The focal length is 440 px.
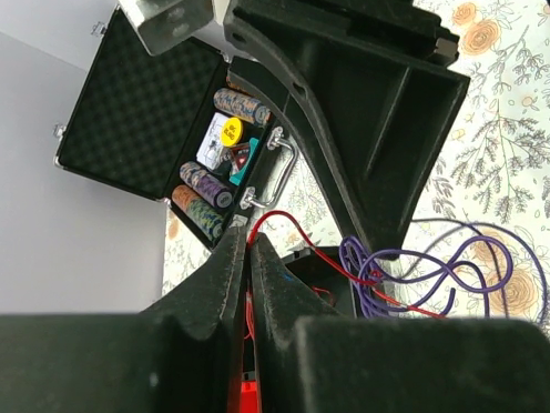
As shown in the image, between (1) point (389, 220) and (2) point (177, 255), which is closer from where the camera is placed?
(1) point (389, 220)

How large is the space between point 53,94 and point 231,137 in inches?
14.91

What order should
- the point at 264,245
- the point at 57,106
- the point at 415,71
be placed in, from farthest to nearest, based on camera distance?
the point at 57,106, the point at 415,71, the point at 264,245

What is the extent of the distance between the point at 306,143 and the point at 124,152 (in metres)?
0.605

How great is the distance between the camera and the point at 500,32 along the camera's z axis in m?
0.440

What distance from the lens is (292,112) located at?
227mm

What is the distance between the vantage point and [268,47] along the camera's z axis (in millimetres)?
168

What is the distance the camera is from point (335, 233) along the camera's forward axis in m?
0.537

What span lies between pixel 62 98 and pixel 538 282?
81.9 centimetres

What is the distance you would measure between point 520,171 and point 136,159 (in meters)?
0.602

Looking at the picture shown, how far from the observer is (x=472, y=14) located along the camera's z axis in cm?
46.8

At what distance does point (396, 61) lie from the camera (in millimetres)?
169

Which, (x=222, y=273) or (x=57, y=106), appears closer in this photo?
(x=222, y=273)

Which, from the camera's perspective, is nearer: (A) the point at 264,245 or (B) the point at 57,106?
(A) the point at 264,245

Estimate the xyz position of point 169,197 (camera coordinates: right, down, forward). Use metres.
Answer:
(-0.197, -0.018, 0.800)

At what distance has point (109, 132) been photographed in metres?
0.735

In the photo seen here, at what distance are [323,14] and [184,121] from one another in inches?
25.57

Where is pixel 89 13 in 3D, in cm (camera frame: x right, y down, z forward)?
(-32.6, -33.8, 72.9)

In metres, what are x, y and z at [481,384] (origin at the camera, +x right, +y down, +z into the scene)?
(0.015, 0.013, 0.032)

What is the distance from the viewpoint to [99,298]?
2.415 ft

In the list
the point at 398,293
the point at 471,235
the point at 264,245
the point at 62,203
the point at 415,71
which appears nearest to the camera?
the point at 264,245

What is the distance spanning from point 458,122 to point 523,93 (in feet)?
0.208

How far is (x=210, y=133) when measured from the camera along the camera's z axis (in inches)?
30.28
